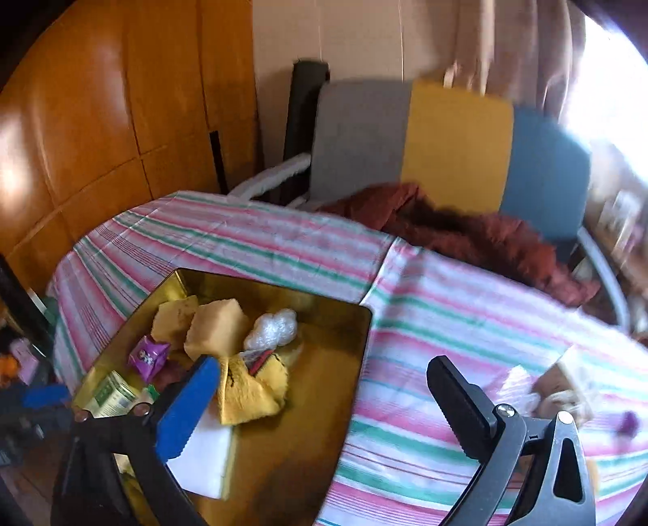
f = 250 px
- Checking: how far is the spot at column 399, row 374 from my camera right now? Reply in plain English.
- Approximately 24.1 cm.
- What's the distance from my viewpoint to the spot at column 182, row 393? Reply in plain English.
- Its depth is about 7.5 cm.
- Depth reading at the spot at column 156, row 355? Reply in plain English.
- Estimated at 23.0 cm.
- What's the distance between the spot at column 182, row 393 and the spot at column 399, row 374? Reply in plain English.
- 21.9 cm or so.
